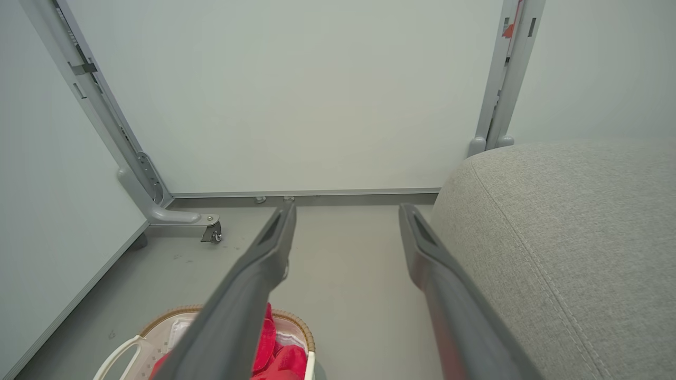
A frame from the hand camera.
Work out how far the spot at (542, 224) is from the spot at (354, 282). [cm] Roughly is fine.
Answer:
~43 cm
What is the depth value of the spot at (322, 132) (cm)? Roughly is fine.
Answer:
~68 cm
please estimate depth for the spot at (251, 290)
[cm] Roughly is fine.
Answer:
~7 cm
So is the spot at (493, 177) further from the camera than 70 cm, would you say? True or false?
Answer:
False
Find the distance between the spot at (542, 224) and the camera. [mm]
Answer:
~265 mm
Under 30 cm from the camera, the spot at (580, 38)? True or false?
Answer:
False
